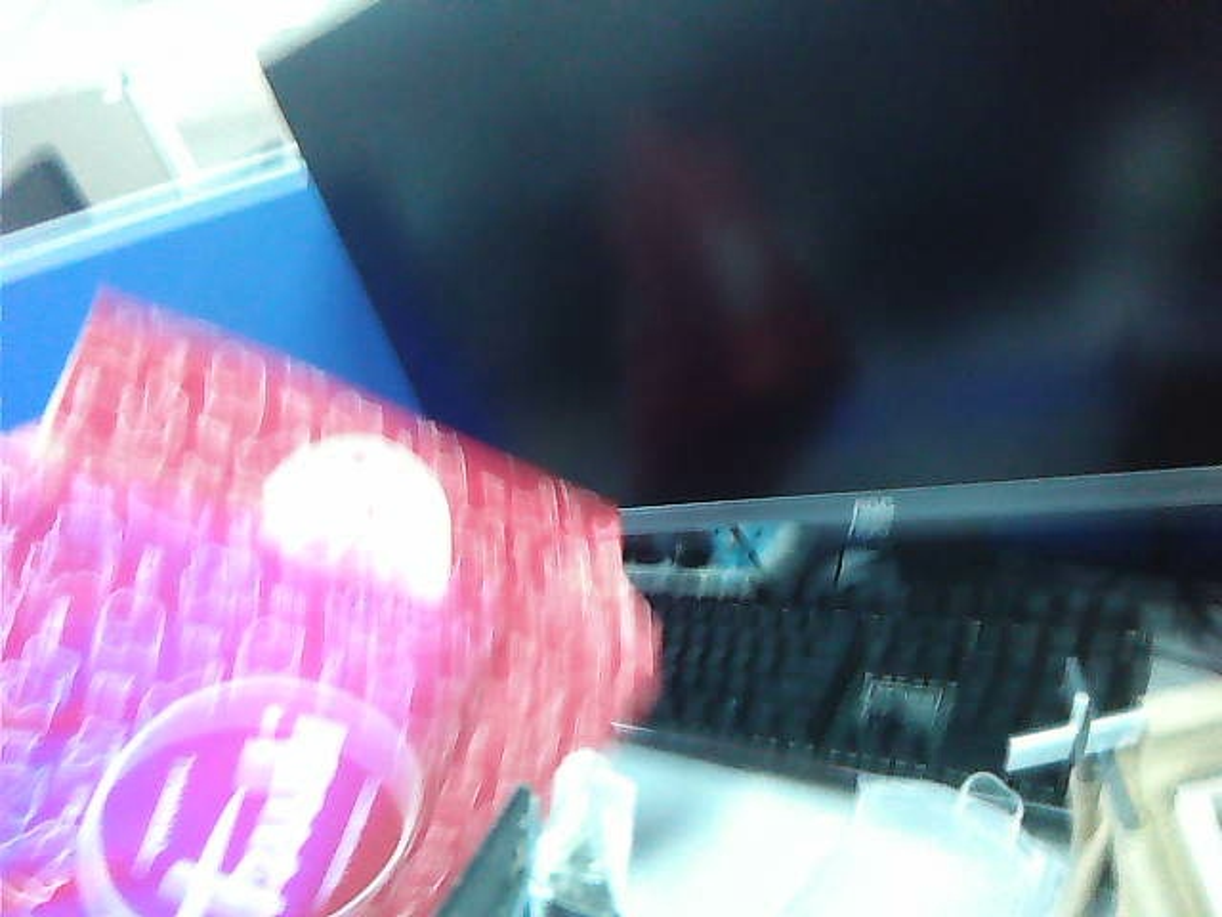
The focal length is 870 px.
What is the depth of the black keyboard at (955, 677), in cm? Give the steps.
Physical span ~ 28.1 cm
Opposite edges: (663, 692), (1147, 668)
Span in the image = sqrt((1147 - 663)**2 + (692 - 668)**2) = 485 px
Distance = focal length * physical span / span in the image = 870 * 28.1 / 485 = 50.4 cm
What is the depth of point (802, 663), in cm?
54.8
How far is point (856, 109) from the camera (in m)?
0.382
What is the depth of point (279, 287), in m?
0.808
